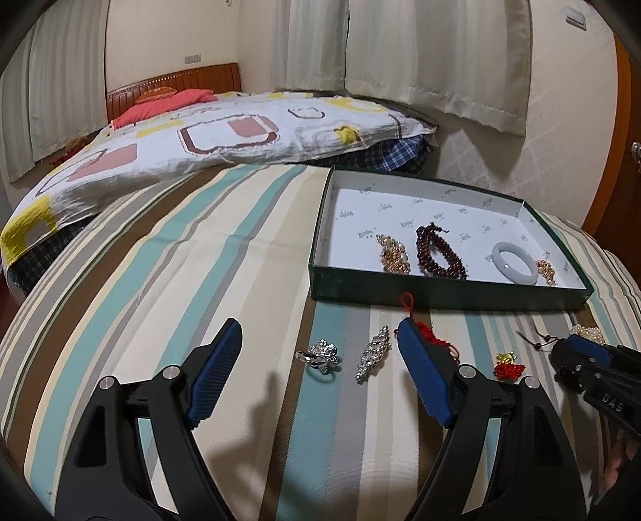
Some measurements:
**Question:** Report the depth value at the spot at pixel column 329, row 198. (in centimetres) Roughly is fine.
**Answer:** 30 cm

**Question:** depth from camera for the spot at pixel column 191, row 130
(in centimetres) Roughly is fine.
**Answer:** 54 cm

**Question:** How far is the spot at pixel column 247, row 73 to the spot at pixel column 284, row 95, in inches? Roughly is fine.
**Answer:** 48 in

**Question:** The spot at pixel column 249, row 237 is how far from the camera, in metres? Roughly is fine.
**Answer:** 0.25 m

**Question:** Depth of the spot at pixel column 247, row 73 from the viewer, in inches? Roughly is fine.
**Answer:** 74 in

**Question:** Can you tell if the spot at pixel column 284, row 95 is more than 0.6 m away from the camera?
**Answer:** Yes

